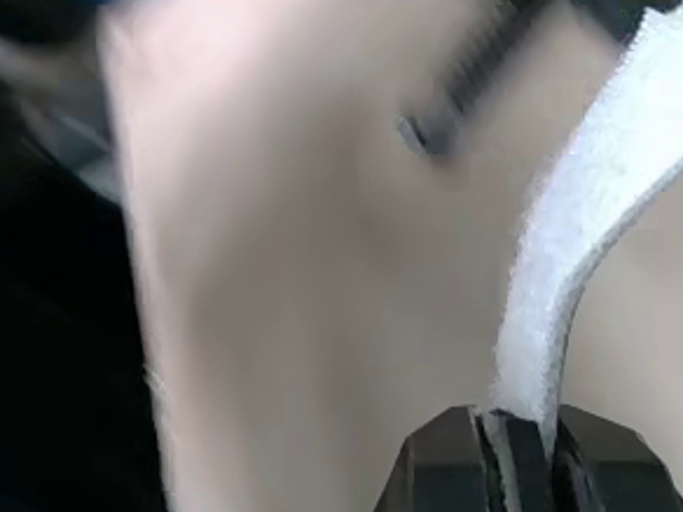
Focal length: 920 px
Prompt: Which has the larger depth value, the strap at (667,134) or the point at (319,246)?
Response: point at (319,246)

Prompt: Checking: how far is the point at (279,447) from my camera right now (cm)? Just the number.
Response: 24.8

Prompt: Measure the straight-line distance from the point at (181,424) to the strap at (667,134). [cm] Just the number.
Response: 23.5

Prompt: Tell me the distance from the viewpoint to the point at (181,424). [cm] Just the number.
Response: 29.0

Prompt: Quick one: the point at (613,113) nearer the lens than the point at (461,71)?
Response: Yes.

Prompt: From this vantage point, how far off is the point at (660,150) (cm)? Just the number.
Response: 7.8

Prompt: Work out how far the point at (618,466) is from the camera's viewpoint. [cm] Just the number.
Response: 7.0

